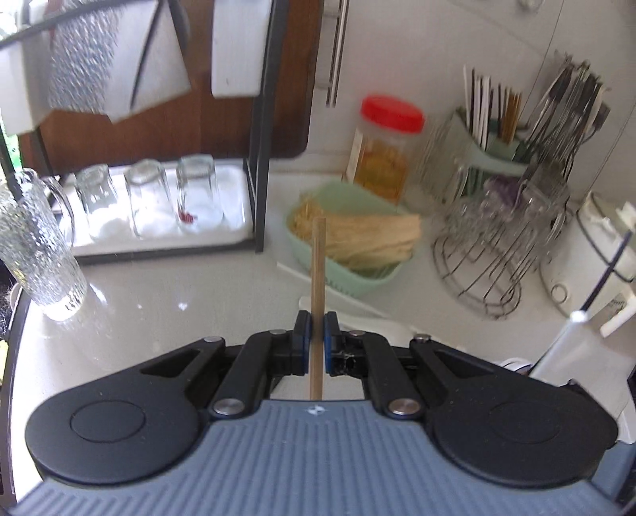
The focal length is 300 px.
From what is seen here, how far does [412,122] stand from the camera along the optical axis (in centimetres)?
36.4

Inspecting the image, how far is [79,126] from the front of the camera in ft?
0.826

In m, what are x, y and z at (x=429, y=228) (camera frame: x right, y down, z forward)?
(0.185, -0.035, 0.465)

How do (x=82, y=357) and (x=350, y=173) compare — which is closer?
(x=82, y=357)

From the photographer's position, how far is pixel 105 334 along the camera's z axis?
254 mm

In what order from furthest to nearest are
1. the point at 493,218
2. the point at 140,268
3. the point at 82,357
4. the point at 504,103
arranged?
the point at 504,103, the point at 493,218, the point at 140,268, the point at 82,357

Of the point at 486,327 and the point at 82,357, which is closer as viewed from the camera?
the point at 82,357

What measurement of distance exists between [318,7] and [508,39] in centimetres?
36.2

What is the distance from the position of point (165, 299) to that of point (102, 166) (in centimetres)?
19.2

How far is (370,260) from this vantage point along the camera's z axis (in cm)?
32.0

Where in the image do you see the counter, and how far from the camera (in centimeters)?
(179, 302), 30.2 centimeters

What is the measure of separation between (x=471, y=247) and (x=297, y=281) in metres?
0.299

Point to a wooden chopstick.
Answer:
(317, 278)

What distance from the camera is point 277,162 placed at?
48.6 cm

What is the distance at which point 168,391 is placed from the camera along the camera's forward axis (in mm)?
61

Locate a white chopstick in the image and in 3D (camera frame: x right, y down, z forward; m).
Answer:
(342,296), at (0.030, 0.054, 0.345)

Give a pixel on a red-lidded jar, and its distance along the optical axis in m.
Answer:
(384, 149), 0.393 m

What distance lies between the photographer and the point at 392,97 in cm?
41.5

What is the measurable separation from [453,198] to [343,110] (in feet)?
0.705

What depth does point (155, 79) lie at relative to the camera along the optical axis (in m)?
0.206

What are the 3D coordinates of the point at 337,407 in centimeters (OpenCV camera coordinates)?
(0.5, 3.6, 6.2)
